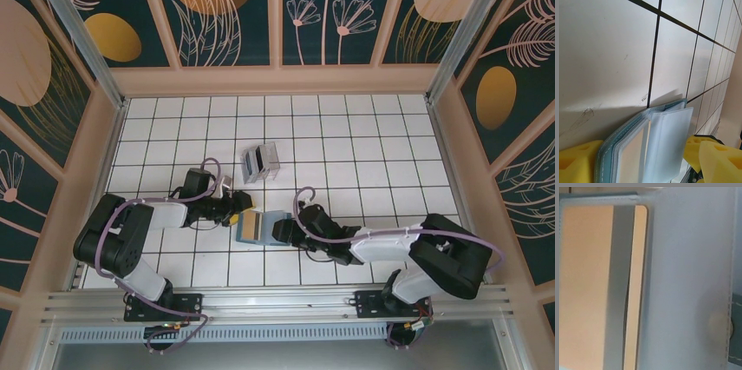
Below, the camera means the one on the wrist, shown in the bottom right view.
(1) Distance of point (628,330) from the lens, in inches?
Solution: 6.1 inches.
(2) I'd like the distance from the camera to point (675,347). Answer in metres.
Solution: 0.122 metres.
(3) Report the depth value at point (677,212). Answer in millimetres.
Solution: 125 millimetres.
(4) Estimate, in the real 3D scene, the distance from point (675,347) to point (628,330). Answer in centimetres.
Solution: 3.8 centimetres.
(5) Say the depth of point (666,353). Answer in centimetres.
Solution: 12.8 centimetres.
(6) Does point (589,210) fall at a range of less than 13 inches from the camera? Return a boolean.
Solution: True
